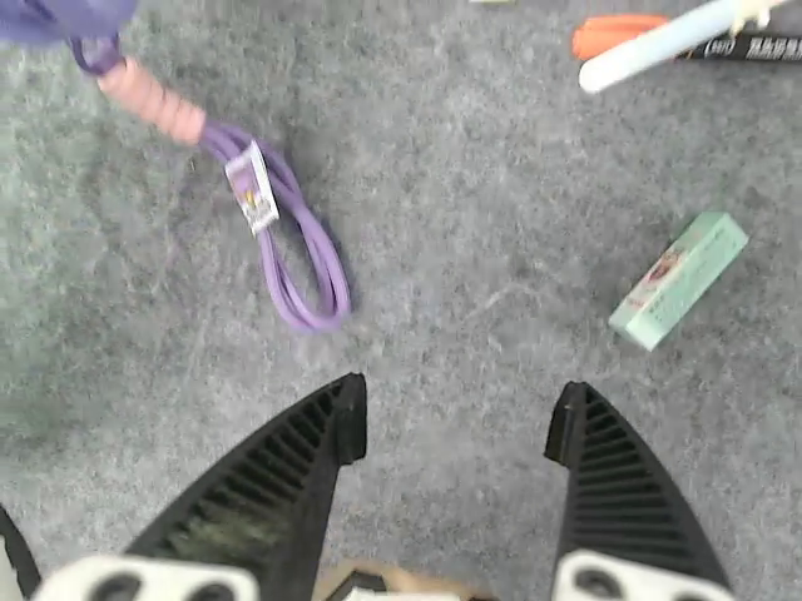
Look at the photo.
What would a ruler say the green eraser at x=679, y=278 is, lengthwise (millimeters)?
It's about 61 millimeters long.

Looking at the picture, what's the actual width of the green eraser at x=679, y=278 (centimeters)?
That'd be about 2.1 centimeters.

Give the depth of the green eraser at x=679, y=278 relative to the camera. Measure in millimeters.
Estimated at 225 millimeters.

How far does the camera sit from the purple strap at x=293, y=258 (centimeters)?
The depth is 24.4 centimeters.

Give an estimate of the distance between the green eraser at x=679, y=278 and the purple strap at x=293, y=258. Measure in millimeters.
Roughly 159 millimeters in a straight line.

